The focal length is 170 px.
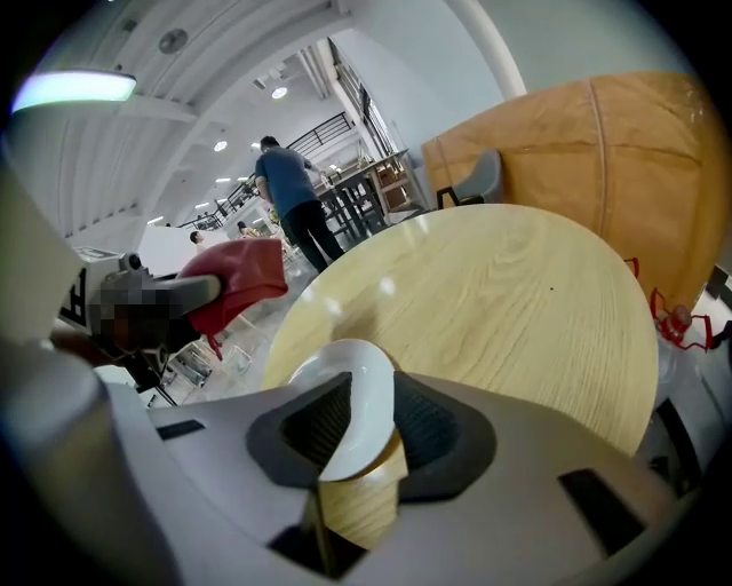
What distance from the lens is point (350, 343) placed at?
20.9cm

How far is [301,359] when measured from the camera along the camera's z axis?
0.795ft

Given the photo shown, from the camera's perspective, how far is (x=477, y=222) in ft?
0.989

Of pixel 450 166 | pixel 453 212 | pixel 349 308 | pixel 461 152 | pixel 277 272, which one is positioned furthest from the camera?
pixel 450 166

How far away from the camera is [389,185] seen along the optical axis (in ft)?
6.012

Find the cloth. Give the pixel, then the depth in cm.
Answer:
(238, 279), 14.8 cm

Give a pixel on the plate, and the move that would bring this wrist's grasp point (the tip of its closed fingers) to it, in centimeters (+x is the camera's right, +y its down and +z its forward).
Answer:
[355, 404], offset (-0.6, 6.1, 4.1)

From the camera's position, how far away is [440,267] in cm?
25.5

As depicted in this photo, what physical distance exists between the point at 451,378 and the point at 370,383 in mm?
77

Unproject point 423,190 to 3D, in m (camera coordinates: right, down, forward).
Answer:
(0.643, -1.120, 1.788)

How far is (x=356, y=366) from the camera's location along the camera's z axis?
0.182 m

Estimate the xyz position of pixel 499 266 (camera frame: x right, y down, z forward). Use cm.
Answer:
(17.5, -2.8, 19.7)

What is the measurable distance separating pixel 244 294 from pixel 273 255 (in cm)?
7.1

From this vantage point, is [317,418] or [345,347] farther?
[345,347]

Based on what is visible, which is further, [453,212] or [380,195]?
[380,195]

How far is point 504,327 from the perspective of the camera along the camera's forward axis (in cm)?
13.9

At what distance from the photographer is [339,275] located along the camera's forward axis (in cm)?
41.3

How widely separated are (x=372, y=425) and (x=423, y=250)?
11.39 inches

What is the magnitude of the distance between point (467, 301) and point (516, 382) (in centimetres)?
10.3
